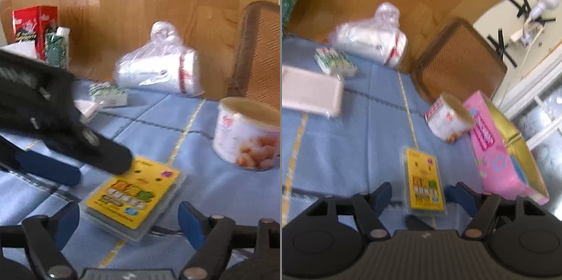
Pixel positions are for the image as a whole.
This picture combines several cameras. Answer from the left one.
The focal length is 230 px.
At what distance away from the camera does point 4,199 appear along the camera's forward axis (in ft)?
0.54

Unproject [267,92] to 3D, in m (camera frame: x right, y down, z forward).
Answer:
(0.254, -0.096, 0.395)

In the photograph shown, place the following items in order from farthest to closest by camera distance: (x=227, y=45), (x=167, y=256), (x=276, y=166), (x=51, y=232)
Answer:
(x=227, y=45) > (x=276, y=166) > (x=167, y=256) > (x=51, y=232)

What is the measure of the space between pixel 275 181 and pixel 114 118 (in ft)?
0.71

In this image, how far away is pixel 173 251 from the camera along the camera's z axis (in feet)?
0.44

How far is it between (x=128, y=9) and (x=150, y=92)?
0.721 ft

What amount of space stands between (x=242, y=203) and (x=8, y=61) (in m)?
0.19

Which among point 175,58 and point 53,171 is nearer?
point 53,171

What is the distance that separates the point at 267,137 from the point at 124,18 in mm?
428

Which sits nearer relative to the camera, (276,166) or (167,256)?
(167,256)

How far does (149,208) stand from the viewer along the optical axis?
0.519 feet

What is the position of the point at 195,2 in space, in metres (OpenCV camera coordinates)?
(0.120, -0.292, 0.410)

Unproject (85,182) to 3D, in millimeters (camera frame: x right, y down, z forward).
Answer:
(-48, 36, 191)

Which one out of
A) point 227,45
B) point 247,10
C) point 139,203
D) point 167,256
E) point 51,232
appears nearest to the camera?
point 51,232

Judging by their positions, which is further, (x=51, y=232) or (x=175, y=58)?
(x=175, y=58)

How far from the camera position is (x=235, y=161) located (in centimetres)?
22.2

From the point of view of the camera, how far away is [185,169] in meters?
0.21

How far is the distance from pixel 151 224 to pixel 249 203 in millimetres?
87

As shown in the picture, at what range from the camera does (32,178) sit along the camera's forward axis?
7.50 inches

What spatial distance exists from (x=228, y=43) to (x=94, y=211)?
1.429 feet

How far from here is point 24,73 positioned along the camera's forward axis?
0.07m

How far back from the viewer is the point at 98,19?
0.50m

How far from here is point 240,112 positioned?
21.4 centimetres
